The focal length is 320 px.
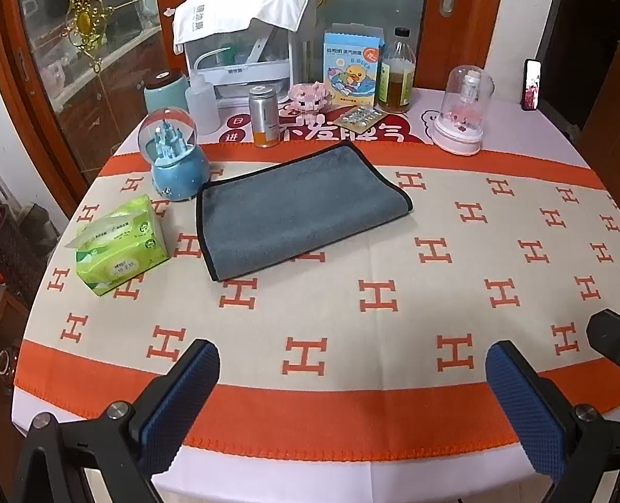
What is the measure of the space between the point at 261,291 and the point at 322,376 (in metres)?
0.131

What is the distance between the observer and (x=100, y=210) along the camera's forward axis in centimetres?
50.9

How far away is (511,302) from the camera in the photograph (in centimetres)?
35.8

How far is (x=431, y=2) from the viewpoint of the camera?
1.875 feet

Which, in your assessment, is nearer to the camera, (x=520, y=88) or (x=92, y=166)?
(x=520, y=88)

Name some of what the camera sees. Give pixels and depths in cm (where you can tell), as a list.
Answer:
- green tissue pack (118, 247): 37.3 cm
- phone (533, 85): 65.3 cm
- orange-and-cream cloth (455, 265): 40.0 cm
- blue snow globe (175, 156): 45.5 cm
- glass dome (463, 109)
- grey towel (294, 208): 46.1 cm

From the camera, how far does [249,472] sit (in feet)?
0.860

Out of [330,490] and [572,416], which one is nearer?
[572,416]

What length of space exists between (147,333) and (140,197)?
0.200 m

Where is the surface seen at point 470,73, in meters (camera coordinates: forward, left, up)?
(0.447, -0.273, 0.318)

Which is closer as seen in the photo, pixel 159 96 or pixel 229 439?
pixel 229 439

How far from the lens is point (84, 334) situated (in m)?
0.359

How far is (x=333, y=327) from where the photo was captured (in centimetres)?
35.9

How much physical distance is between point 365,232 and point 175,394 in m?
0.384

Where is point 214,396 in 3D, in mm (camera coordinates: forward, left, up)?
(315, 109, -157)

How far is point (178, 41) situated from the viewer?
0.528 meters

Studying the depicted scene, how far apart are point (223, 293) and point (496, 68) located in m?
0.878

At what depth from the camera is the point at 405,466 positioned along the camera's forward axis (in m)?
0.257
